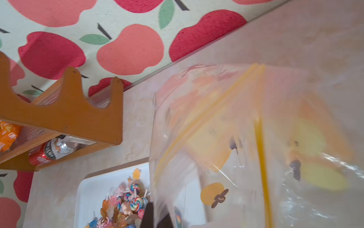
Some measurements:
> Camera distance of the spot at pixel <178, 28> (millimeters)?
Looks like 403 millimeters.
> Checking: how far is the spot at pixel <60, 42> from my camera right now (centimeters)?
About 37 centimeters from the camera.
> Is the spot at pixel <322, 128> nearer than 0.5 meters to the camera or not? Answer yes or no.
yes
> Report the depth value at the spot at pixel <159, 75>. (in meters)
0.47 meters.
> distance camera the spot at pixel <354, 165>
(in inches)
It's 10 inches away.
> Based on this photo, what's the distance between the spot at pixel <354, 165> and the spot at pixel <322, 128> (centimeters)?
Roughly 5 centimeters.
